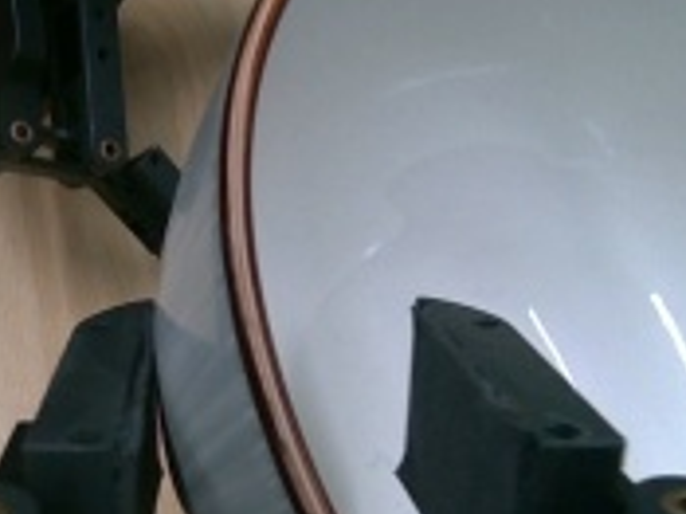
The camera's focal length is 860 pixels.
**Question:** Estimate depth: the surface at (x=17, y=186). (Unit: m) Leave out the unit.
**Answer:** 0.247

**Question:** the depth at the surface at (x=103, y=107) in m? Leave out the unit.
**Answer:** 0.196

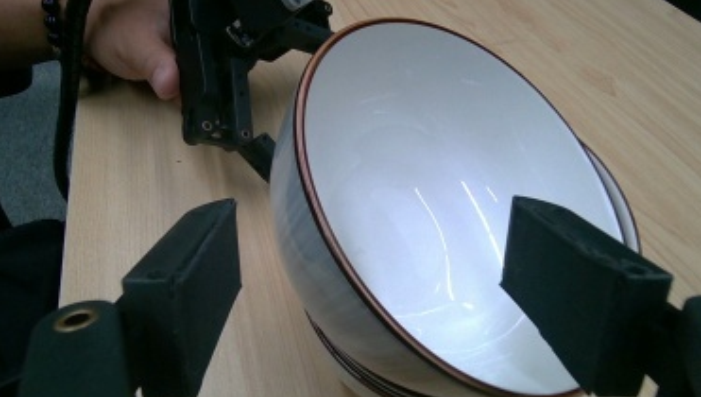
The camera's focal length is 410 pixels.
**Question:** Estimate depth: the surface at (x=649, y=290). (Unit: m) Leave out the unit.
**Answer:** 0.067

**Question:** the depth at the surface at (x=231, y=21) in m? Leave out the unit.
**Answer:** 0.218

